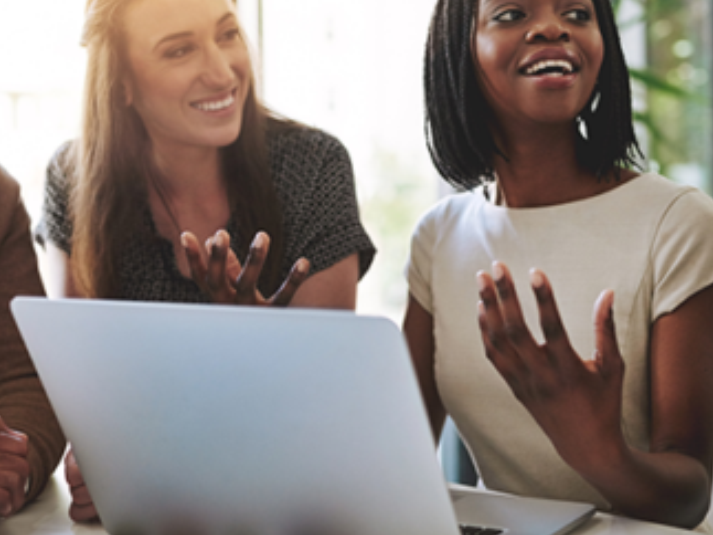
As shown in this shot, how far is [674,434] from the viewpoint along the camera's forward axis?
1.33 meters

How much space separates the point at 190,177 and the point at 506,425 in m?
0.67

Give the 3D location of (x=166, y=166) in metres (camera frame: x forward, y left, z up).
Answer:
(1.82, 0.31, 0.17)

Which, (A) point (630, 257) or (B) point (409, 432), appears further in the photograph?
(A) point (630, 257)

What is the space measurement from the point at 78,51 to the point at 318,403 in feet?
6.24

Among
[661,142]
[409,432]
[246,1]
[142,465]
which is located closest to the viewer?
[409,432]

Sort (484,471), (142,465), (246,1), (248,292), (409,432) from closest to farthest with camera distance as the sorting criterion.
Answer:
1. (409,432)
2. (142,465)
3. (248,292)
4. (484,471)
5. (246,1)

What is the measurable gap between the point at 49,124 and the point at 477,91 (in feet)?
4.27

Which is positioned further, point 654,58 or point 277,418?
point 654,58

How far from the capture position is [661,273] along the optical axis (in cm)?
143

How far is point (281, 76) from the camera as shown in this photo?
10.6 ft

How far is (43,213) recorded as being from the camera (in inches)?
74.3

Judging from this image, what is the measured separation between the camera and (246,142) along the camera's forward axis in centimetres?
179

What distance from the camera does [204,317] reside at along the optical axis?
2.98 ft

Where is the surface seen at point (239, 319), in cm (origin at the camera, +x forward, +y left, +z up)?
(89, 9, -4)

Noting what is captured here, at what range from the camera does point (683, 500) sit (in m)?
1.24

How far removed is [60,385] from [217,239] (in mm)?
233

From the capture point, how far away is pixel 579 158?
1.58 meters

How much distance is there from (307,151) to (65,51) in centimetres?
104

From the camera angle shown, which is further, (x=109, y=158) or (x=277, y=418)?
(x=109, y=158)

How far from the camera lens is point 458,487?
4.17 ft

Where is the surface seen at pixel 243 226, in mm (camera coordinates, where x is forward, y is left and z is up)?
(1735, 177, 65)

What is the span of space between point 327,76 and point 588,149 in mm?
1870
